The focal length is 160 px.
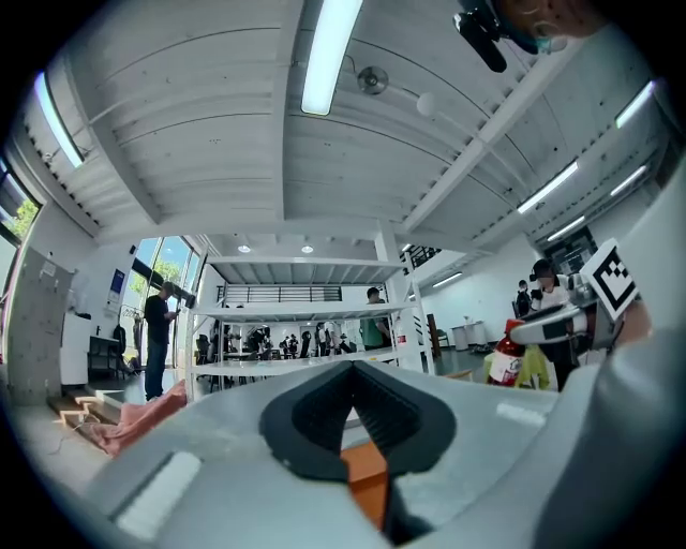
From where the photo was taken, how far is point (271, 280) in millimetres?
1582

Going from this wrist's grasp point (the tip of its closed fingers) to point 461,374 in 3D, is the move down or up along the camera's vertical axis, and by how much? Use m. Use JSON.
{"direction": "down", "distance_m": 0.833}

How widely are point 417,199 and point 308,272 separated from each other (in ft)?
5.787

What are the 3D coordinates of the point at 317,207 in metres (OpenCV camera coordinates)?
(-0.381, -0.940, 2.008)

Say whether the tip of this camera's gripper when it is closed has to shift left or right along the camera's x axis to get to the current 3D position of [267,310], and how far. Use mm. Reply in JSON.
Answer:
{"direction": "left", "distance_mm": 559}

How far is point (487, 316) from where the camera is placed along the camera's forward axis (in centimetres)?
355.7

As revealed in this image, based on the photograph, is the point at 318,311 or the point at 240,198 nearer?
the point at 318,311

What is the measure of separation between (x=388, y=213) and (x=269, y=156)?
169.4 cm

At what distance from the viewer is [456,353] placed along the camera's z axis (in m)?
3.754

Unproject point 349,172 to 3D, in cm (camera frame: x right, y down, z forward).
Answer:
(3.4, -115.4, 156.1)

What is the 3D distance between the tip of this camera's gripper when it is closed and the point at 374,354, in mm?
1325

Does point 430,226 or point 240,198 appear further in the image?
point 430,226

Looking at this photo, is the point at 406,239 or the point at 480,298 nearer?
the point at 406,239

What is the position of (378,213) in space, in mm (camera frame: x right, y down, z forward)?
(466, -944, 2232)

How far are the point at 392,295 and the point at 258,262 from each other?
1.502 metres

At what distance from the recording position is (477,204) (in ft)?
6.639

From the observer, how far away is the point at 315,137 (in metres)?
1.164

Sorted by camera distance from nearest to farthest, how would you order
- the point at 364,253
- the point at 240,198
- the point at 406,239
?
the point at 240,198, the point at 406,239, the point at 364,253

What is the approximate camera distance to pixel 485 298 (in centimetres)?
363.9

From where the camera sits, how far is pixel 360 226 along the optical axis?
220.1 cm

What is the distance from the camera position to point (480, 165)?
54.39 inches

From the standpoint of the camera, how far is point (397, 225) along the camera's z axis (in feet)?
7.872

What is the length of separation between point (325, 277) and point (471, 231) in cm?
306.0

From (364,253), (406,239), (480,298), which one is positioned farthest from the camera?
(364,253)

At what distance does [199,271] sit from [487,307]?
5645 mm

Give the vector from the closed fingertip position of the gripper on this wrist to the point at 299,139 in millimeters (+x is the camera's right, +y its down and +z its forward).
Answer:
(-431, -1303, 1050)

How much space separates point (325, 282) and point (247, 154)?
1.555m
